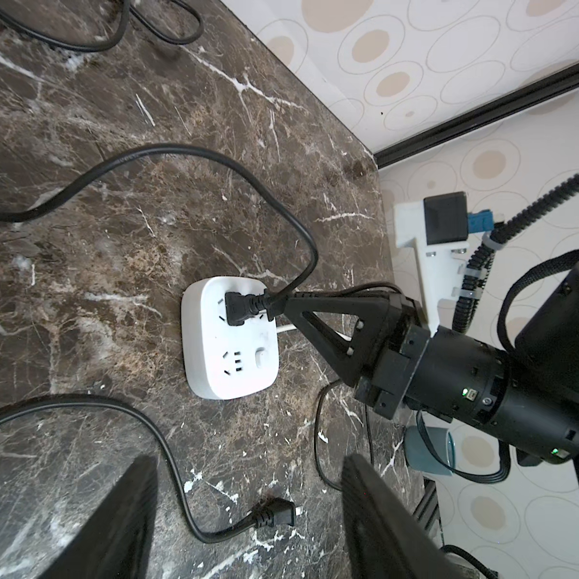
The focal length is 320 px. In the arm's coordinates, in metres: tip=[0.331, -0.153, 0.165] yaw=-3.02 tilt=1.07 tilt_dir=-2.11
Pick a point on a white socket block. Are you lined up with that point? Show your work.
White socket block: pixel (230, 354)
Where the gripper would land if it went straight down: (54, 434)
Gap right in the picture ≈ 0.117 m
Gap up in the picture ≈ 0.050 m
Picture right, in the arm's axes = (cos(yaw), sin(yaw)) = (cos(-3.02), sin(-3.02)) = (-0.993, -0.121)
Picture up, in the arm's axes = (-sin(yaw), cos(yaw)) = (0.121, -0.993)
Move = gap right × picture right + gap up × picture up = 0.117 × (-0.993, -0.121) + 0.050 × (0.121, -0.993) = (-0.110, -0.064) m
Target = tip + move = (0.331, -0.153) + (-0.110, -0.064) = (0.221, -0.217) m
Distance to move = √((-0.110)² + (-0.064)²) = 0.127 m
Lined up (within 0.02 m)? 0.127 ≥ 0.02, so no
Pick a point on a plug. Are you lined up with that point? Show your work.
Plug: pixel (275, 513)
Where the gripper would land if it went straight down: (54, 434)
Gap right in the picture ≈ 0.197 m
Gap up in the picture ≈ -0.079 m
Picture right, in the arm's axes = (cos(yaw), sin(yaw)) = (cos(-3.02), sin(-3.02)) = (-0.993, -0.121)
Picture up, in the arm's axes = (-sin(yaw), cos(yaw)) = (0.121, -0.993)
Move = gap right × picture right + gap up × picture up = 0.197 × (-0.993, -0.121) + (-0.079) × (0.121, -0.993) = (-0.205, 0.055) m
Target = tip + move = (0.331, -0.153) + (-0.205, 0.055) = (0.126, -0.098) m
Distance to move = √((-0.205)² + 0.055²) = 0.212 m
Lined up (within 0.02 m)? 0.212 ≥ 0.02, so no
